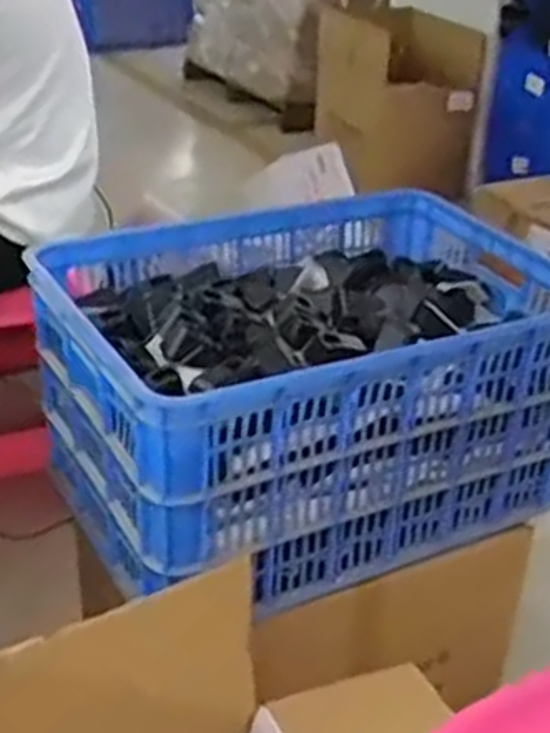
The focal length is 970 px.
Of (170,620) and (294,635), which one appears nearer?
(170,620)

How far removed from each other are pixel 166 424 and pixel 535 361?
0.442m

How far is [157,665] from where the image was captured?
2.780 ft

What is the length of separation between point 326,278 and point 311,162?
85.7cm

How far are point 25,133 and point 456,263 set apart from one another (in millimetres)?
675

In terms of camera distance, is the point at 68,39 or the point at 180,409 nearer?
the point at 180,409

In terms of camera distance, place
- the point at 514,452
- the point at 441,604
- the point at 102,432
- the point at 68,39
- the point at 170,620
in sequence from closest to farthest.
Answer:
the point at 170,620, the point at 102,432, the point at 514,452, the point at 68,39, the point at 441,604

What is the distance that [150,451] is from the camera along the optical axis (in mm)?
892

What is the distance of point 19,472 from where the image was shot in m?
1.600

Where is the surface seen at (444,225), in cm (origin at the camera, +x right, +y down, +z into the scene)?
(22.9, -19.0, 130.2)

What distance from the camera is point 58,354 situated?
3.580 feet

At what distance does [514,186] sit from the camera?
98.87 inches

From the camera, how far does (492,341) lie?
1.002m

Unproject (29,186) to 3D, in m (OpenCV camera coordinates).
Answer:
(-0.375, -0.274, 1.497)

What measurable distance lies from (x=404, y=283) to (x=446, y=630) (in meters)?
0.712

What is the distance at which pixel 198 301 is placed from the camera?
1103 millimetres

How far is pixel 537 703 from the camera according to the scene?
261 mm

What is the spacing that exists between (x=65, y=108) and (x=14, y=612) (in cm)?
83.0

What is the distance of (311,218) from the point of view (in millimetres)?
1252

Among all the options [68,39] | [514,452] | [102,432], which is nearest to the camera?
[102,432]

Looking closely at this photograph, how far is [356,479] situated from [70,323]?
342 millimetres

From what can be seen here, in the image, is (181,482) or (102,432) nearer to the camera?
(181,482)

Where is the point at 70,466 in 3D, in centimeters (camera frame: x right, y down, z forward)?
(-24.3, 11.9, 115.9)
